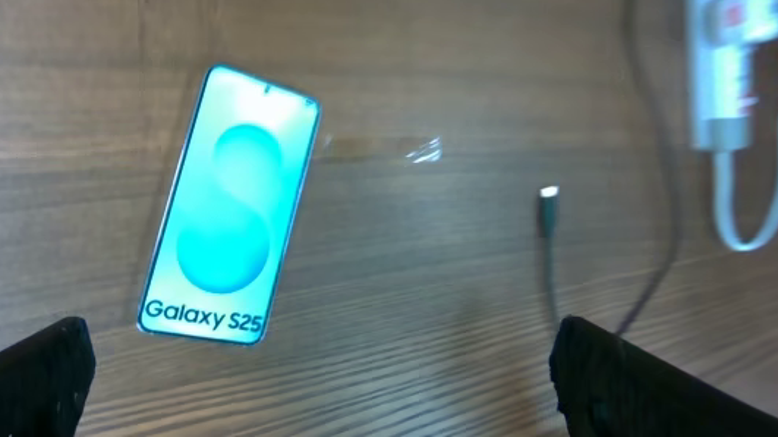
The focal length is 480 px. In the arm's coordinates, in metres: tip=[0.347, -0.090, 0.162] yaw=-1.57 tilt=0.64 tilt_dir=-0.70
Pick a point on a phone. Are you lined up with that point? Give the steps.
Phone: pixel (229, 216)
Going straight down, the gripper lands at: (183, 241)
Gap right in the picture ≈ 0.024 m
Gap up in the picture ≈ 0.013 m
Picture right, in the arm's axes = (cos(yaw), sin(yaw)) = (cos(-1.57), sin(-1.57)) = (0.001, -1.000)
Picture up, in the arm's axes = (-sin(yaw), cos(yaw)) = (1.000, 0.001)
Move = gap right × picture right + gap up × picture up = 0.024 × (0.001, -1.000) + 0.013 × (1.000, 0.001) = (0.013, -0.024) m
New position = tip + move = (0.347, -0.090) + (0.013, -0.024) = (0.360, -0.114) m
Length of the move = √(0.013² + (-0.024)²) = 0.027 m
Lined up (within 0.02 m)? 0.027 ≥ 0.02, so no
